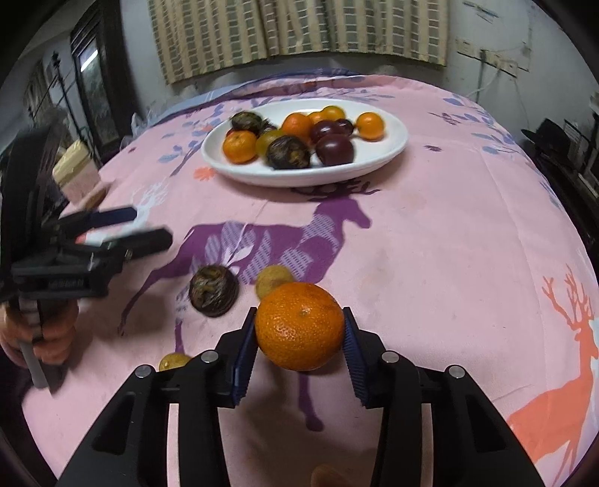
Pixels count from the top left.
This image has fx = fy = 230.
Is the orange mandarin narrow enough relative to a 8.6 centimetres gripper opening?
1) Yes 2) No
1
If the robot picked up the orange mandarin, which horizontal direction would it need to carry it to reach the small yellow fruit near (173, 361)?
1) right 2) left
2
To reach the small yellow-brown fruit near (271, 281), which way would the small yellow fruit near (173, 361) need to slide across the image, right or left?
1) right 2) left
1
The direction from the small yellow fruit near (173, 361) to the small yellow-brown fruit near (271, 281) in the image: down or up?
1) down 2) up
2
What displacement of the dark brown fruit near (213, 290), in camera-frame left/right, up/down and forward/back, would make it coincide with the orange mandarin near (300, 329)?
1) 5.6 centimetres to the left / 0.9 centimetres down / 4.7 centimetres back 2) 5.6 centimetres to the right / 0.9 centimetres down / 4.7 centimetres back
2
